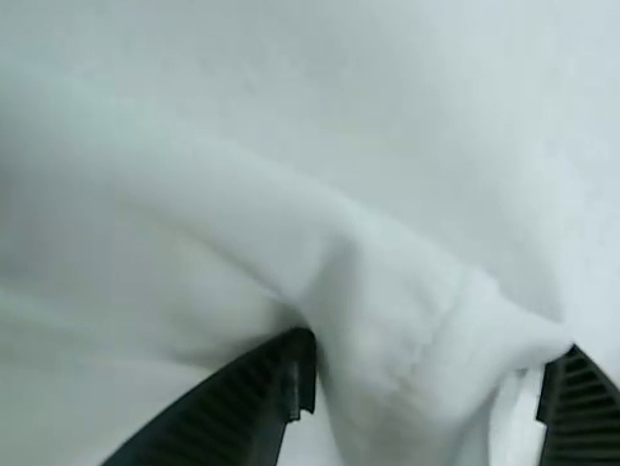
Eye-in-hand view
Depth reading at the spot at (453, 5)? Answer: Looks like 9.0cm.
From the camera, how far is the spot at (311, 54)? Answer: I'd estimate 9.6cm.
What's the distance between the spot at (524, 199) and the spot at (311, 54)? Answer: I'd say 4.5cm.
